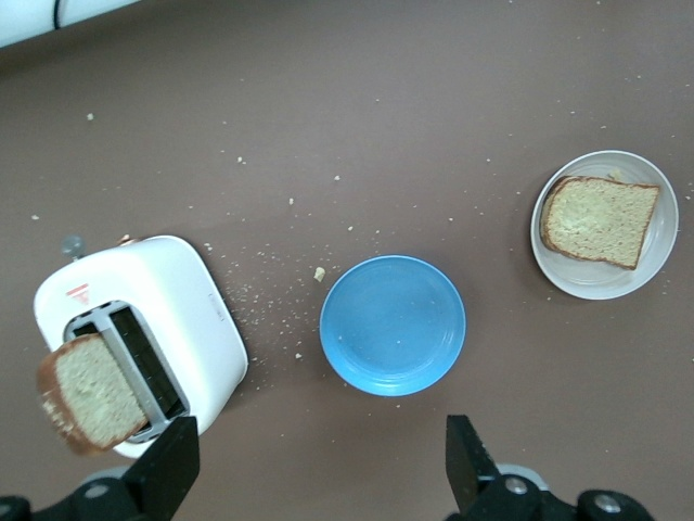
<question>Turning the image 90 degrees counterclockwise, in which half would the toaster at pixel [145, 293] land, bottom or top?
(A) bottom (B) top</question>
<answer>(A)</answer>
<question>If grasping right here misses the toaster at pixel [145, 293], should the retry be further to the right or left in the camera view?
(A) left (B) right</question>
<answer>(A)</answer>
